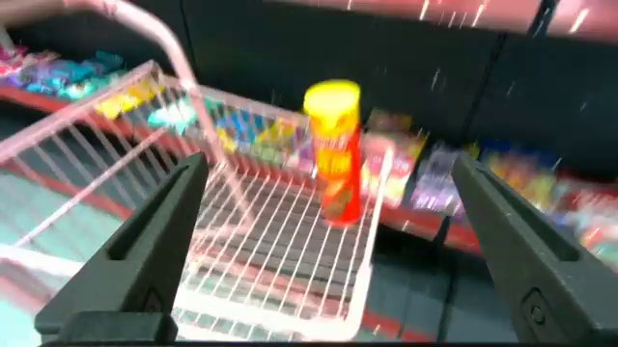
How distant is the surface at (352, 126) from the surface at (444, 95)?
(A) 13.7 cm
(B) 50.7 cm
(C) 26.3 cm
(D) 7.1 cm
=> (B)
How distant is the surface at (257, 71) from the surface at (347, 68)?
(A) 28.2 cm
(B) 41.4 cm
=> (A)
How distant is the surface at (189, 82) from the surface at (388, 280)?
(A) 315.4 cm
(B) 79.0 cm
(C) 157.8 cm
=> (B)
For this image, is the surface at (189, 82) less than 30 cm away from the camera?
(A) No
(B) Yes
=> (A)
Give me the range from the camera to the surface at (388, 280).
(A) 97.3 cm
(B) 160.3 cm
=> (A)
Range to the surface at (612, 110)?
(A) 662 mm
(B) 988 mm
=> (A)
